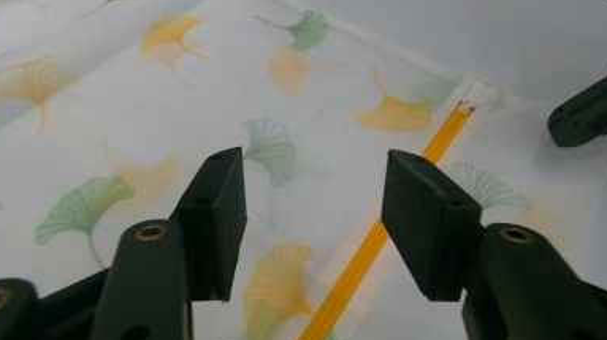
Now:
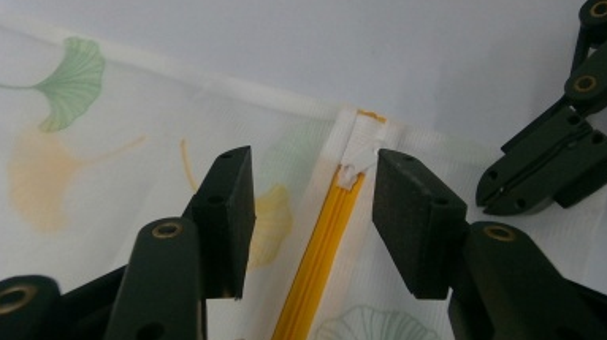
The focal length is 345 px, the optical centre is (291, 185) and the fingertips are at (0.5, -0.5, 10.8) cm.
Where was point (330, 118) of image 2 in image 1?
[458, 79]
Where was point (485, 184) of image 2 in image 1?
[555, 114]
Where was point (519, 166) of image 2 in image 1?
[578, 104]
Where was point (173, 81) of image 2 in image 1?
[367, 43]
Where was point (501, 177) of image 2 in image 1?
[565, 110]
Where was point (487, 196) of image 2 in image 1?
[555, 121]
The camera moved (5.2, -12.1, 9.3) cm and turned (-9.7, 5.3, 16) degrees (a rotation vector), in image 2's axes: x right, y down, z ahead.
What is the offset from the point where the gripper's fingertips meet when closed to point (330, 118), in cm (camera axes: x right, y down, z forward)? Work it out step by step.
Same point in image 1: (458, 79)
Lens distortion: small
Without the rotation = (458, 79) rotated by (9.7, -5.3, -16) degrees = (387, -24)
Parallax in y = -24 − 118 = -142 px
Pixels from centre = -24 − 185 = -209 px
Depth = (focal length × move down − pixels from centre × move ahead) ÷ parallax = (345 × (-12.1) − (-209) × 9.3) ÷ (-142) = (-4174.5 − (-1943.7)) ÷ (-142) = -2230.8 ÷ (-142) = 15.7 cm
Right of the camera = (x − centre x) × depth ÷ focal length = (330 − 291) × 15.7 ÷ 345 = 1.8 cm
Down from the camera = (y − centre y) × depth ÷ focal length = (118 − 185) × 15.7 ÷ 345 = -3.0 cm
From the fingertips = (right, down, depth) − fingertips = (1.8, -3.0, 15.7) − (0.5, -0.5, 10.8) = (1.3, -2.5, 4.9) cm
Would the fingertips close on that exact spot? no
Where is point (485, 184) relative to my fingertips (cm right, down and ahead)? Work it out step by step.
Same point in image 1: (555, 114)
Lens distortion: small
Without the rotation = (555, 114) rotated by (9.7, -5.3, -16) degrees = (486, -10)
Parallax in y = -10 − 184 = -194 px
Pixels from centre = -10 − 185 = -195 px
Depth = (focal length × move down − pixels from centre × move ahead) ÷ parallax = (345 × (-12.1) − (-195) × 9.3) ÷ (-194) = (-4174.5 − (-1813.5)) ÷ (-194) = -2361 ÷ (-194) = 12.2 cm
Right of the camera = (x − centre x) × depth ÷ focal length = (485 − 291) × 12.2 ÷ 345 = 6.9 cm
Down from the camera = (y − centre y) × depth ÷ focal length = (184 − 185) × 12.2 ÷ 345 = 0.0 cm
From the fingertips = (right, down, depth) − fingertips = (6.9, 0.0, 12.2) − (0.5, -0.5, 10.8) = (6.4, 0.5, 1.4) cm
Would the fingertips close on that exact spot? no
